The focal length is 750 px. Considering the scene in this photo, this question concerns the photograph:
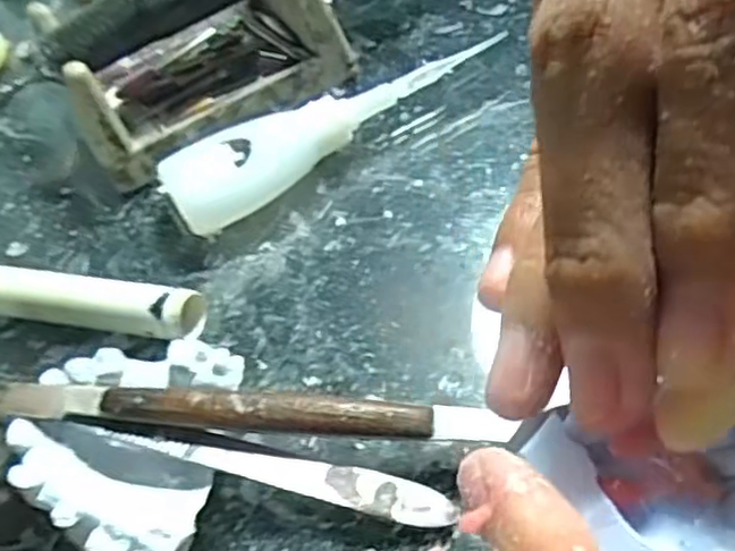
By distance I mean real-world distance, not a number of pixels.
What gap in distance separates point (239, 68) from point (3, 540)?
18.2 centimetres

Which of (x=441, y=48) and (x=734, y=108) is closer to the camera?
(x=734, y=108)

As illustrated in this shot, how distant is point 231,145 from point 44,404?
104 millimetres

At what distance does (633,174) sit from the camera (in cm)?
8.4

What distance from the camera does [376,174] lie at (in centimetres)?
27.2

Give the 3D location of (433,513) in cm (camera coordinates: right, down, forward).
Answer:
(1.8, 6.1, 18.8)

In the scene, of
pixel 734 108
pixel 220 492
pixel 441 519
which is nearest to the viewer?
pixel 734 108

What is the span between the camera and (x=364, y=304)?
0.778 feet

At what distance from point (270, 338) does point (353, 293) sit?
0.095ft

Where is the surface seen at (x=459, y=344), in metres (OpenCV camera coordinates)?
(0.028, 0.021, 0.221)

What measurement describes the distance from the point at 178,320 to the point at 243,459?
0.174ft

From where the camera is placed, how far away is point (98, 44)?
0.274 meters

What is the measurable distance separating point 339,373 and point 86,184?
130 millimetres

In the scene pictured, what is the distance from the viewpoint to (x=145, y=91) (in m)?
0.306

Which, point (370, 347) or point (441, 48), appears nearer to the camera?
point (370, 347)

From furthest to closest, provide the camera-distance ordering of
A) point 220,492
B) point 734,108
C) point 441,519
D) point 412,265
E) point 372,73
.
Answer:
point 372,73 > point 412,265 > point 220,492 > point 441,519 > point 734,108

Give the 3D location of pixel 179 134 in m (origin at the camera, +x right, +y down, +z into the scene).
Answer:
(-0.064, -0.049, 0.285)

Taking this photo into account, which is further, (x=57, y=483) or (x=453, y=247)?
(x=453, y=247)

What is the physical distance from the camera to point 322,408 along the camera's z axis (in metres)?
0.196

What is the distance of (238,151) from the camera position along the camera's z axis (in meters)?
0.263

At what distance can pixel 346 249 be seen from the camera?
25.2 cm

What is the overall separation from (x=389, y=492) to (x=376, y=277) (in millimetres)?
75

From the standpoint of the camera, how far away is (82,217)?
11.19 inches
